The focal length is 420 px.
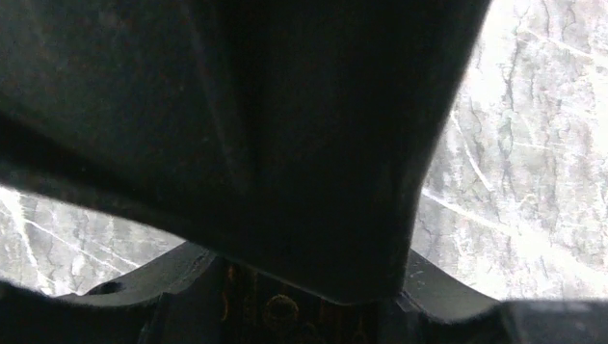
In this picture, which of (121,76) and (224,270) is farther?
(224,270)

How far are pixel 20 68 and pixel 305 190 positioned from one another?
3.5 centimetres

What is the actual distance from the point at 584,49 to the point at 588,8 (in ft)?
0.056

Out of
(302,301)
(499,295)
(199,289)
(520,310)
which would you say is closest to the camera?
(520,310)

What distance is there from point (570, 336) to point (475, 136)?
13.4cm

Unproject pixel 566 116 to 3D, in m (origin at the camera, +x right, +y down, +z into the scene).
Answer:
(0.100, -0.021, 0.153)

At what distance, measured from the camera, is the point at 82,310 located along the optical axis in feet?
0.128

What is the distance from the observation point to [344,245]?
0.212 feet

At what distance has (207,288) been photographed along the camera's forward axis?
0.077 m

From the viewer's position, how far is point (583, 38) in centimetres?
15.5

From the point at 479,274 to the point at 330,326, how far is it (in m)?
0.073

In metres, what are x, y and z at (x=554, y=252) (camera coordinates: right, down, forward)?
(0.093, 0.030, 0.150)

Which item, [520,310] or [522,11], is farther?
[522,11]

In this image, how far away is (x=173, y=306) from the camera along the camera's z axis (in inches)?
2.42

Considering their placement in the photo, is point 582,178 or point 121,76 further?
point 582,178

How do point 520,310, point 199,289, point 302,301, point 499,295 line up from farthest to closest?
point 499,295 → point 302,301 → point 199,289 → point 520,310

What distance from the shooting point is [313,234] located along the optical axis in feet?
0.205

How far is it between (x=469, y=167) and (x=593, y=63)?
0.210 ft

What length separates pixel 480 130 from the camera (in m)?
0.154

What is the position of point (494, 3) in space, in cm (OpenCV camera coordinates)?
(7.5, -6.6, 15.7)

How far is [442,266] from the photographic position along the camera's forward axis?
0.152 meters

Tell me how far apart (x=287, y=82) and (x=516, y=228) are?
13.6cm

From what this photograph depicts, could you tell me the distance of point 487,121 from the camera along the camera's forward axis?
0.507 feet
